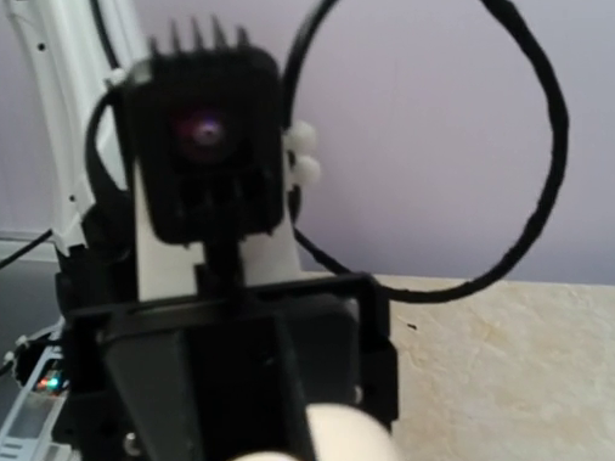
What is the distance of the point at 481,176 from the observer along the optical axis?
687 millimetres

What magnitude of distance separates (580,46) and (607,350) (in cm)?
31.3

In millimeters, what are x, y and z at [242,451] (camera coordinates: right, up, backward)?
(-19, -66, -178)

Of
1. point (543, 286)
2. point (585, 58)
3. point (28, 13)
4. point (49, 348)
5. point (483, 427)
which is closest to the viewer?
point (28, 13)

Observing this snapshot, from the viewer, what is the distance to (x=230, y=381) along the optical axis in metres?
0.170

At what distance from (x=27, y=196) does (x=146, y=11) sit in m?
0.278

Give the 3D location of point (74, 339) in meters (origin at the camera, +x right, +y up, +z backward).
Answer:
(-0.068, -0.032, -0.173)

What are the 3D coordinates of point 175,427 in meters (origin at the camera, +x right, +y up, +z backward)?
(-0.030, -0.045, -0.135)

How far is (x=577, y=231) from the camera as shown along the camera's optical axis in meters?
0.718

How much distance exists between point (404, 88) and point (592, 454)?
0.396 meters

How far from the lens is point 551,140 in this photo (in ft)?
2.165

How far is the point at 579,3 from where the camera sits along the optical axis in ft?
1.904

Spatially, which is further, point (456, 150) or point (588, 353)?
point (456, 150)

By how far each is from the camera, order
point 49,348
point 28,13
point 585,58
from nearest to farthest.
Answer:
point 28,13 < point 49,348 < point 585,58

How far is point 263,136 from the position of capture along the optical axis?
0.144 m

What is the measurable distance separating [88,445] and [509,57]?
573mm

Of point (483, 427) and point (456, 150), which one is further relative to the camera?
point (456, 150)

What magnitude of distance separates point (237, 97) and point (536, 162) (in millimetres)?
605

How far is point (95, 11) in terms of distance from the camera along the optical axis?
312 mm

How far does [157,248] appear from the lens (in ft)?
0.600

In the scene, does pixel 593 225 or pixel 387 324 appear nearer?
pixel 387 324

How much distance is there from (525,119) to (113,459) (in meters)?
0.588

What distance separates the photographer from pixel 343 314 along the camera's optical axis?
167mm
